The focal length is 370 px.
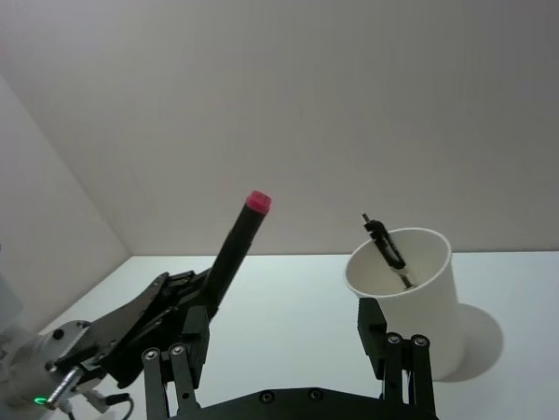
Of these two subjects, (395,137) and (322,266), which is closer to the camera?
(395,137)

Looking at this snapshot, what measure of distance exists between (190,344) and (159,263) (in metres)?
0.73

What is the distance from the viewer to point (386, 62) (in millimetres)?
375

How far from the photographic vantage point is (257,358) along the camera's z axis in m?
0.44

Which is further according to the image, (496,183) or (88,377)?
(496,183)

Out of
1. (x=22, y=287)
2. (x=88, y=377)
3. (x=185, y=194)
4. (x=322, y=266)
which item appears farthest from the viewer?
(x=22, y=287)

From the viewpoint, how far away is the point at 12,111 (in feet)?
2.63

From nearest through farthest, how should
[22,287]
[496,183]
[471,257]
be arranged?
[496,183] < [471,257] < [22,287]

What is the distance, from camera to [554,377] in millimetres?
294

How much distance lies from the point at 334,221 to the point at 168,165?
1.091 ft

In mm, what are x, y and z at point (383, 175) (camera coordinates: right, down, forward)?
(128, -43, 455)

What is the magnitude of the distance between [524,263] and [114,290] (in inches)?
31.32

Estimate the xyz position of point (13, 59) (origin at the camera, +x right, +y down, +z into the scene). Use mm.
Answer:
(-547, -310, 737)

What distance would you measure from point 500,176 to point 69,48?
2.259 ft

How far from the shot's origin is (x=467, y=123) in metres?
0.37

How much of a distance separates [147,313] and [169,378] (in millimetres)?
122

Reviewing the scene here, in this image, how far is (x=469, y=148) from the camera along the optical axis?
0.38 meters

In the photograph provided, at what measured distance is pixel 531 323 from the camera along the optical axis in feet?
1.11

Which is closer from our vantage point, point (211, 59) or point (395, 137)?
point (395, 137)

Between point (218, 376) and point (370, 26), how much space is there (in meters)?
0.42

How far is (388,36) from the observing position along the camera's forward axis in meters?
0.36

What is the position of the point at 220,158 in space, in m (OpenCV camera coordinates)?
(-0.095, -0.084, 0.591)

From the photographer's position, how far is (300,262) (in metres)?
0.60
